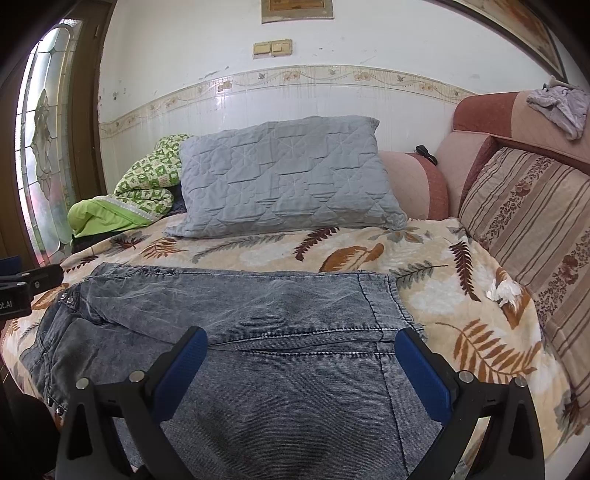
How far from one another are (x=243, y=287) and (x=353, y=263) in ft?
0.706

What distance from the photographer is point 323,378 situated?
0.659 ft

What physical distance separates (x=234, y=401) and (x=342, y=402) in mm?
102

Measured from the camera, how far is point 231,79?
2.421ft

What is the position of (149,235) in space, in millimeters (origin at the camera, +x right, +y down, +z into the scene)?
(-466, -78, 595)

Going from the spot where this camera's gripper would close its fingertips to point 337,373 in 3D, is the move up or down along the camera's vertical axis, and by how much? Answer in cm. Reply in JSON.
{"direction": "down", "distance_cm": 7.6}

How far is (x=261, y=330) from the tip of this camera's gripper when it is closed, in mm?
128

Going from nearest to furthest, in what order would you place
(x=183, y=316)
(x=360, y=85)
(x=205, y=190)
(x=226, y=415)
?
(x=226, y=415) → (x=183, y=316) → (x=205, y=190) → (x=360, y=85)

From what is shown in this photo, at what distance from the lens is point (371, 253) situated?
0.433 m

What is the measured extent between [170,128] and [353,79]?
884mm

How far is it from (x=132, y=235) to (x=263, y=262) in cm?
49.7

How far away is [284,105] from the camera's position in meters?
0.796

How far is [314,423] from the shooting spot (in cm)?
16.1

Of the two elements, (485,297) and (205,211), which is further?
(205,211)

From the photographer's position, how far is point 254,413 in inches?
6.63

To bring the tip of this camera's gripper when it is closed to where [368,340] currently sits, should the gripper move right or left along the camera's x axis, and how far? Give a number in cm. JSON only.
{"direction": "right", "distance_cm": 7.5}

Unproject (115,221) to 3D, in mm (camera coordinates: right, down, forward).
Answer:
(-599, -127, 554)

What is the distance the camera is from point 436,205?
0.648 m

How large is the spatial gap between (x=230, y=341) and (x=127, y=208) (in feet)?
2.079

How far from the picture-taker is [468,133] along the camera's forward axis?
604 mm

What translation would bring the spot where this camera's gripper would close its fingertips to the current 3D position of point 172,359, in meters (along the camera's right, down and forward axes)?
(-0.054, 0.005, -0.052)

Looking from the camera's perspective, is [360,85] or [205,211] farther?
[360,85]

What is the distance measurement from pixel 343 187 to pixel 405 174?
0.288 m

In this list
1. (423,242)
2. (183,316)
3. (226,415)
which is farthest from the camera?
(423,242)

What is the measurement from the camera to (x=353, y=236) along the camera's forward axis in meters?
0.531

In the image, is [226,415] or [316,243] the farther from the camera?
[316,243]

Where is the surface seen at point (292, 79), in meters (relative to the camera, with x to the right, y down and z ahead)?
(-0.027, -0.765, 0.733)
